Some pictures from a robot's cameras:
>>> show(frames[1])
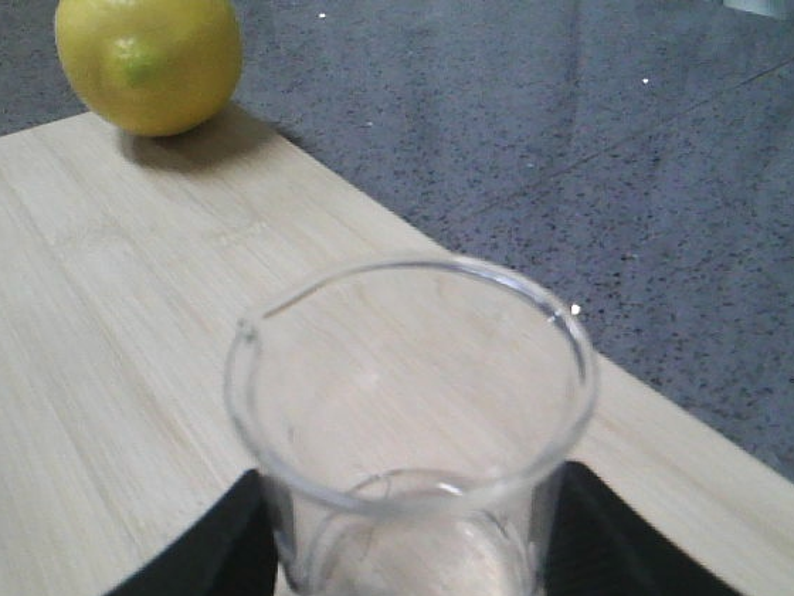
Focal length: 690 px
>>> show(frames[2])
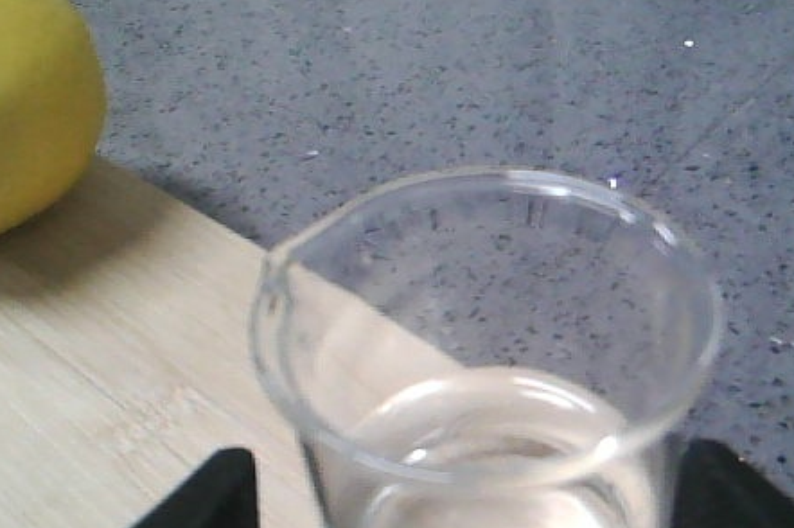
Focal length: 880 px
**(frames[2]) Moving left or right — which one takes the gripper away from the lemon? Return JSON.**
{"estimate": "right"}

